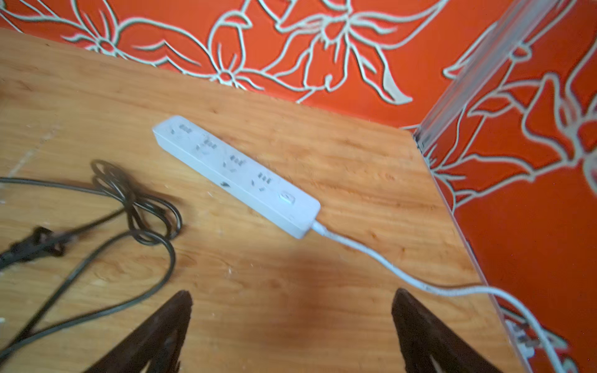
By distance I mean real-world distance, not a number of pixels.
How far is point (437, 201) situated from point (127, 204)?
1.404ft

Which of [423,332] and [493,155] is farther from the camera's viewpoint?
[493,155]

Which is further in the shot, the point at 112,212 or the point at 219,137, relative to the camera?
the point at 219,137

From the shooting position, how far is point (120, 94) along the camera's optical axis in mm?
337

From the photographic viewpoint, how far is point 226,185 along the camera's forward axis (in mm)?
256

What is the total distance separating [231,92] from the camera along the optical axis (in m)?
0.414

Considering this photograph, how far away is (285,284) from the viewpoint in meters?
0.213

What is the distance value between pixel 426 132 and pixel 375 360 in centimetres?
46.7

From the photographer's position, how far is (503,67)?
1.132 feet

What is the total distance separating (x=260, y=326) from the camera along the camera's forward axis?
0.610 feet

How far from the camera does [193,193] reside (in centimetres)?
25.7

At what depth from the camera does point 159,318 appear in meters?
0.075

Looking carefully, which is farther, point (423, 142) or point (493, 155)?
point (423, 142)

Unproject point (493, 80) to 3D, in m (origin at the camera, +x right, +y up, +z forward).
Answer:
(0.348, 0.163, 0.359)

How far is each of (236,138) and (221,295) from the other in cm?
21.5

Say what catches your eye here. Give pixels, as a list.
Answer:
- loose black plug (35,246)

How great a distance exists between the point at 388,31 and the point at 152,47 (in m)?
0.464

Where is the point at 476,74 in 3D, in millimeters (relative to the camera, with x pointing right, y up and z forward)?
(348, 189, 392)
